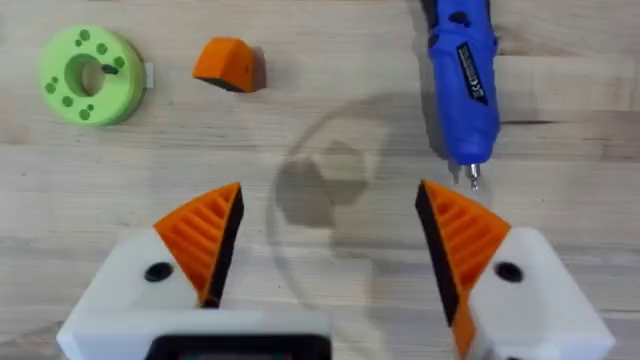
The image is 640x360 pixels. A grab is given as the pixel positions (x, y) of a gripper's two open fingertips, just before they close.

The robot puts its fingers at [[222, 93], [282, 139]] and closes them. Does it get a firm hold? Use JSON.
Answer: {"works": false, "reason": "finger_hits_object"}

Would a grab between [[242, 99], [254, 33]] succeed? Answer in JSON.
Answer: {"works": false, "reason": "slips"}

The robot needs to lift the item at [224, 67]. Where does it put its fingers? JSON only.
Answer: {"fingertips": [[191, 42], [255, 84]]}

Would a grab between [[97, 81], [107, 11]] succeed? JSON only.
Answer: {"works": true}

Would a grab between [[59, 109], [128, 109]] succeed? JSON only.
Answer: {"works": false, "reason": "finger_hits_object"}

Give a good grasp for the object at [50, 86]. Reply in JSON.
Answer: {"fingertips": [[97, 137], [100, 80]]}

